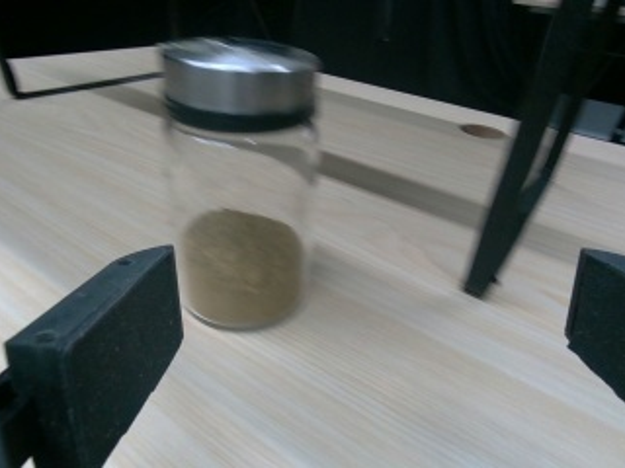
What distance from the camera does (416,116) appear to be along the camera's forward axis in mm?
314

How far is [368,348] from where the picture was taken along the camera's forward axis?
113mm

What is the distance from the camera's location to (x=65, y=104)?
26.8 cm

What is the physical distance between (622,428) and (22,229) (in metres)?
0.186

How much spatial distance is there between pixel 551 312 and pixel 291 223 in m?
0.088

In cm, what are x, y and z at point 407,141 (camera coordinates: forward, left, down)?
(25.9, -5.9, -5.7)

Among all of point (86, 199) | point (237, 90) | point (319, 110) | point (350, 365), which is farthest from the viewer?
point (319, 110)

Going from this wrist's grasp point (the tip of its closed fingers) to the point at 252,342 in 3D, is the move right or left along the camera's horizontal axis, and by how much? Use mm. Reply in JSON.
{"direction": "left", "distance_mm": 30}

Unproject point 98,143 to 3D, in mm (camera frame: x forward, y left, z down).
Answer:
(220, 108, -46)

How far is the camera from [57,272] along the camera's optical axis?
0.431ft

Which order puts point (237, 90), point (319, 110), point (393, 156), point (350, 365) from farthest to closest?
point (319, 110) → point (393, 156) → point (350, 365) → point (237, 90)

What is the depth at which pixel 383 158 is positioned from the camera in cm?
23.2

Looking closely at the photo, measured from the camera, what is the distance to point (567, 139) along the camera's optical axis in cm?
20.7

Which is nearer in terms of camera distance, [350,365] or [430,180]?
[350,365]

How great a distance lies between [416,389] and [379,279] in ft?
0.141

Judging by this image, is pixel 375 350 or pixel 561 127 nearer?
pixel 375 350

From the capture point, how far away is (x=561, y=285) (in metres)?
0.142

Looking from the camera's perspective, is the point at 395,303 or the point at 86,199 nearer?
the point at 395,303

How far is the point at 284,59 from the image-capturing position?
92mm

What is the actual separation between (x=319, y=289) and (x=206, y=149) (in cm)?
6.0

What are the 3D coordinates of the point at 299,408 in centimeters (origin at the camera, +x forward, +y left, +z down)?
(9.6, 0.3, 4.0)

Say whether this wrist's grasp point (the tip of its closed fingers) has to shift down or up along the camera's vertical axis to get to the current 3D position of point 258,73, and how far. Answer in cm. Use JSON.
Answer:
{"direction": "up", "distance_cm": 3.8}

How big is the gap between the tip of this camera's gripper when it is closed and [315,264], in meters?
0.035

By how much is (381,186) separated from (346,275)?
0.244ft

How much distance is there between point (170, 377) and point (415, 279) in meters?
0.080

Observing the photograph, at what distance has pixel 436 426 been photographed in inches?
3.71

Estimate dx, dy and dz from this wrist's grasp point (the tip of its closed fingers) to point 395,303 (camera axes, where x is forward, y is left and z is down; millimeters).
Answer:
(17, -11, 15)
